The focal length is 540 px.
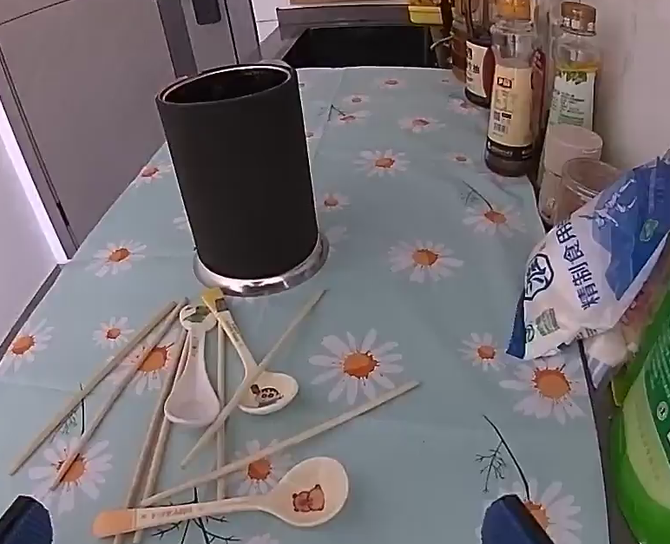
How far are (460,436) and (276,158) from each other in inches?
9.09

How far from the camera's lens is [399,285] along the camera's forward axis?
1.423 ft

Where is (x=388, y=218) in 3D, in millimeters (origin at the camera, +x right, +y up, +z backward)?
(52, 53, -516)

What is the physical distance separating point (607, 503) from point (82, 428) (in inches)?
13.97

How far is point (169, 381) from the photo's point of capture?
362 mm

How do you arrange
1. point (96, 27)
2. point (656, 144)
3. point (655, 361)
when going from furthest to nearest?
point (96, 27)
point (656, 144)
point (655, 361)

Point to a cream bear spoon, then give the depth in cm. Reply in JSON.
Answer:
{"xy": [268, 501], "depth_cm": 28.2}

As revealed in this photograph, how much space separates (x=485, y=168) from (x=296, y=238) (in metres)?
0.272

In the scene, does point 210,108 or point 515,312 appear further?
point 515,312

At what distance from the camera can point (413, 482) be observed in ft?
0.962

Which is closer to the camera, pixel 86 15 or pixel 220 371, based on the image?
pixel 220 371

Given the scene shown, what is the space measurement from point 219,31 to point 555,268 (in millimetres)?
1309

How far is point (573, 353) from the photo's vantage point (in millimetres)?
364

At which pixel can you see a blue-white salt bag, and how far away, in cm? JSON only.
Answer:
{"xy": [607, 249], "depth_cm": 34.3}

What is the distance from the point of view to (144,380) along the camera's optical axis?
370 mm

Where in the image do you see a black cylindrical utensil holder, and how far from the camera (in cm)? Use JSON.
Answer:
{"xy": [246, 180], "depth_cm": 38.3}

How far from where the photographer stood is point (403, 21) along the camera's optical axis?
126.2cm

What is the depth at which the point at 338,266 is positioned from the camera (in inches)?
18.05

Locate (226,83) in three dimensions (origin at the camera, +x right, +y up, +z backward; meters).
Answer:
(-0.087, 0.163, -0.429)

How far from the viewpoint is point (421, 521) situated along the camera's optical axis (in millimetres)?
272
